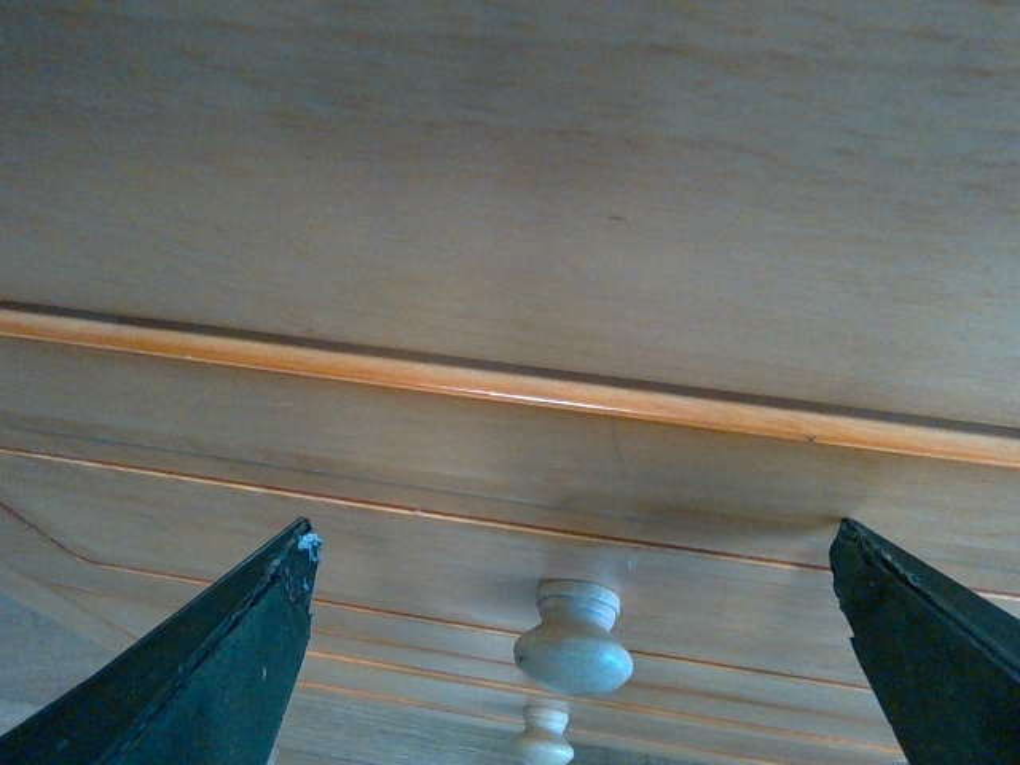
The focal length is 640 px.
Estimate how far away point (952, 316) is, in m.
0.062
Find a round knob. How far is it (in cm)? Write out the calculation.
Location: (571, 654)
Edge pixels: (573, 580), (573, 694)
Size in pixels = 694 - 580 = 114 px
True size ≈ 2.3 cm
Distance = focal length · true size / size in pixels = 640 · 2.3 / 114 = 12.9 cm
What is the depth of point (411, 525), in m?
0.122
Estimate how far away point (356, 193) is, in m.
0.062
